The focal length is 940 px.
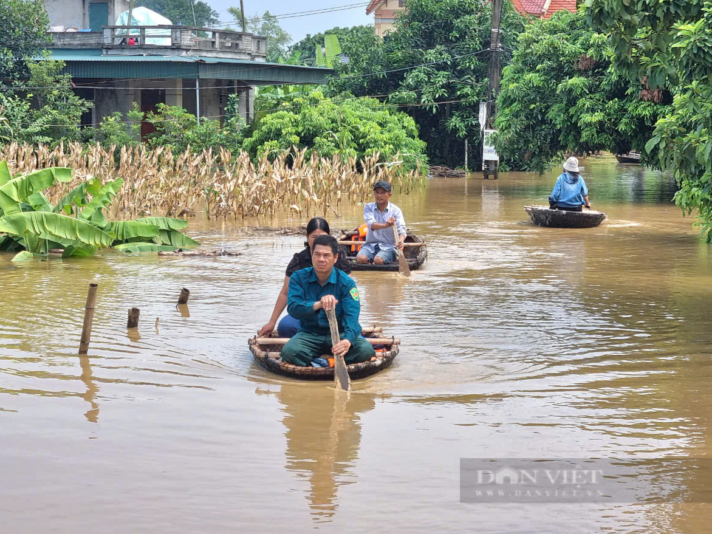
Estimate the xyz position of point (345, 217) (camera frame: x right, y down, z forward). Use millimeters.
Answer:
(-229, -1064, 20385)

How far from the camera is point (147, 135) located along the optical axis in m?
30.4

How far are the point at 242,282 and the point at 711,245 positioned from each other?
811 centimetres

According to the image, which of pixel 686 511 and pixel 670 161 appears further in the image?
pixel 670 161

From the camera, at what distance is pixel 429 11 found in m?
37.8

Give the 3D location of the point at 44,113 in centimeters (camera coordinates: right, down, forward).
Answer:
(-963, -475, 2920)

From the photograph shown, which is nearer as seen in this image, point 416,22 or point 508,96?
point 508,96

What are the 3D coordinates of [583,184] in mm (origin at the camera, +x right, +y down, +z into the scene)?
(4389, -1582, 18141)

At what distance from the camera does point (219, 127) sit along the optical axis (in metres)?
34.9

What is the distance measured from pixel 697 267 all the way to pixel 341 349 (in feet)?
26.2

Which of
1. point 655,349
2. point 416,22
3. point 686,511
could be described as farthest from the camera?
point 416,22

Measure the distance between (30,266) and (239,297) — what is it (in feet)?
12.3

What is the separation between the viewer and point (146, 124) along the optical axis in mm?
33691

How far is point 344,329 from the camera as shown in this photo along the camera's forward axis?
728 centimetres

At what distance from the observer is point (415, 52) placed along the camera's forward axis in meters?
38.0

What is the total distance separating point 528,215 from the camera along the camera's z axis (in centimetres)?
2051

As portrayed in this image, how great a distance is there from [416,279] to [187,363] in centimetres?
490

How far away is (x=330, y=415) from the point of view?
6.52 metres

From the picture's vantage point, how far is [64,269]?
1287 centimetres

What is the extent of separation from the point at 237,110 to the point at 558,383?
31.1m

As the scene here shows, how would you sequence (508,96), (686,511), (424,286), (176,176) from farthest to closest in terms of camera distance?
(508,96) > (176,176) > (424,286) > (686,511)

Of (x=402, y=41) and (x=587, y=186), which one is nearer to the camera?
(x=587, y=186)

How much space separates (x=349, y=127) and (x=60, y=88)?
9328 millimetres
